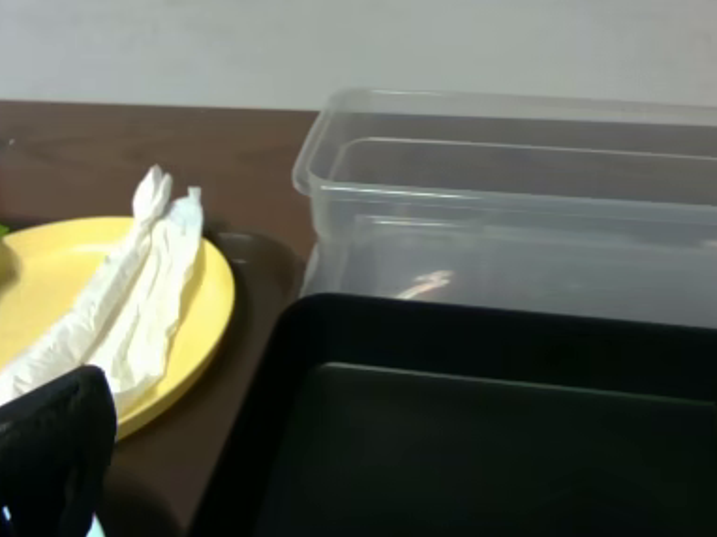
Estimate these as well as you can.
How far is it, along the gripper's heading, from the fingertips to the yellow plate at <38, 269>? Approximately 0.250 metres
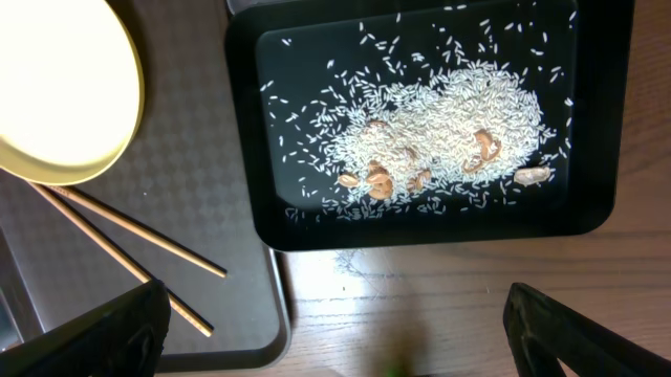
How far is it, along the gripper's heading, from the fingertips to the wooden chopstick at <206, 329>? Approximately 0.185 metres
